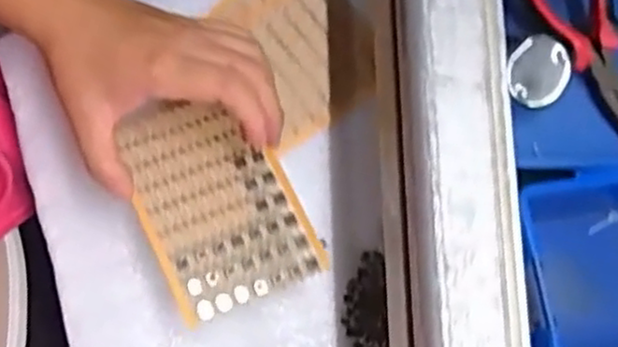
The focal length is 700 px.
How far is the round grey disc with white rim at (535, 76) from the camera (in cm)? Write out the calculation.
Edge pixels: (539, 33), (539, 110)
Physical span ≈ 4.6 cm
Apparent span = 110 - 33 = 77 px
Distance from the camera = focal length · physical span / apparent span = 700 · 4.6 / 77 = 41.8 cm
